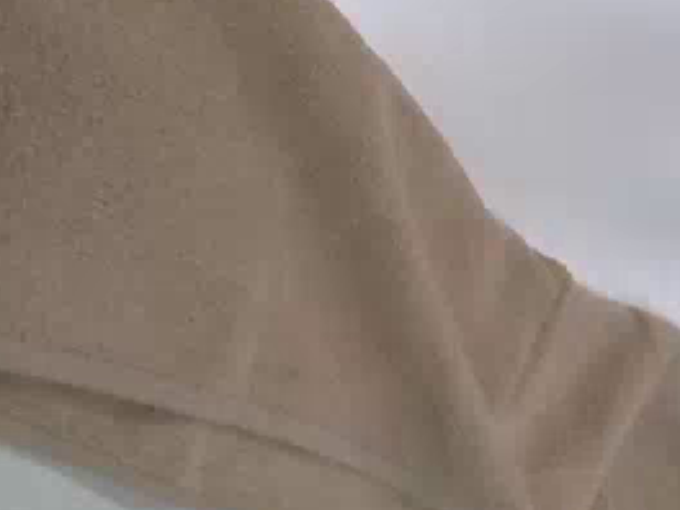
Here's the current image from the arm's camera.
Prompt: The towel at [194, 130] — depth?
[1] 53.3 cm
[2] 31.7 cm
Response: 2

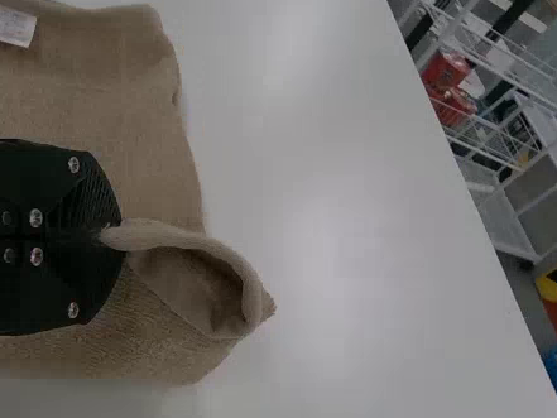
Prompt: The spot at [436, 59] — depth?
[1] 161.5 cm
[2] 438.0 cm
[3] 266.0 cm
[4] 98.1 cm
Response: 1

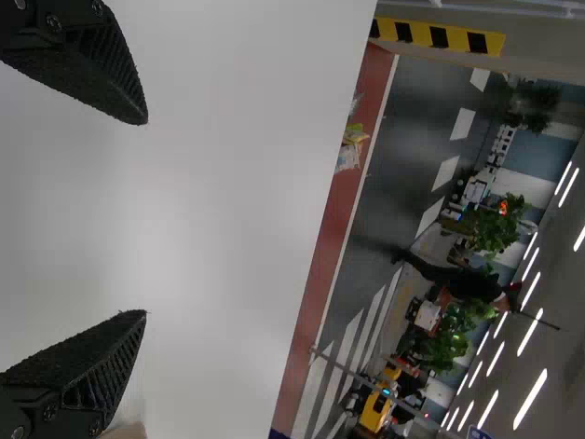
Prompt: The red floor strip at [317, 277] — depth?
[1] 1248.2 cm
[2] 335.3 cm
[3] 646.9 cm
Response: 2

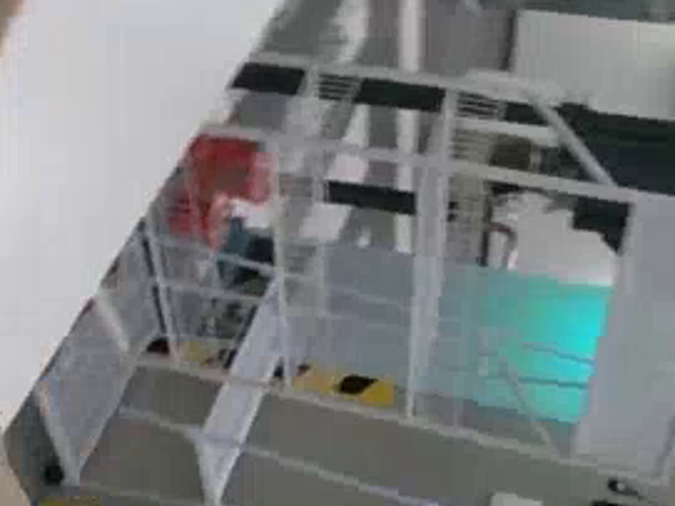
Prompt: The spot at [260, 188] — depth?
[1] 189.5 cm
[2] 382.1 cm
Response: 1

